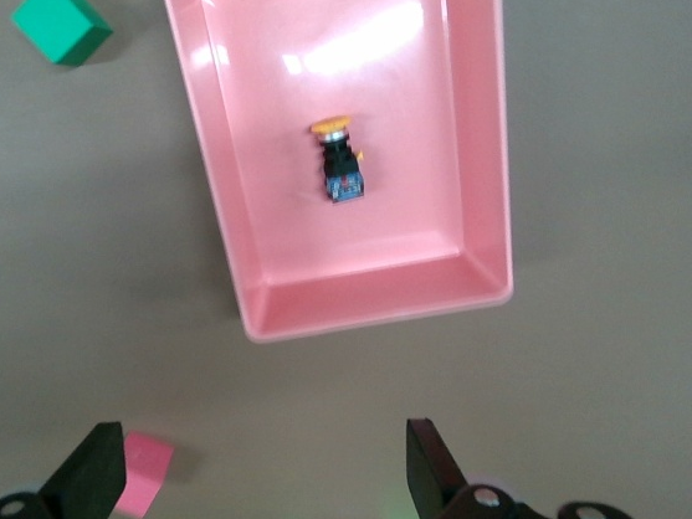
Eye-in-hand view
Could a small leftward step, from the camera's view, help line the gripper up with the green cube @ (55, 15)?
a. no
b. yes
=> b
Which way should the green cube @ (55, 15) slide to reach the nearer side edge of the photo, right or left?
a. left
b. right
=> a
